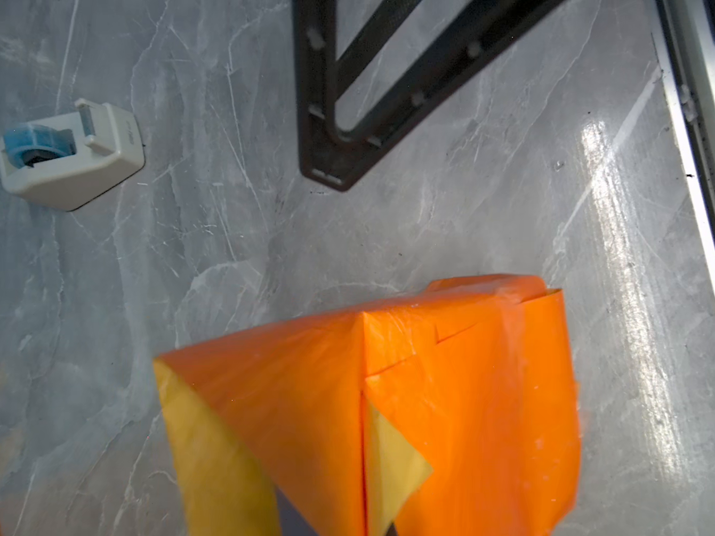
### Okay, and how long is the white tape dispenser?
Approximately 124 millimeters.

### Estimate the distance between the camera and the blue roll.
Approximately 299 millimeters.

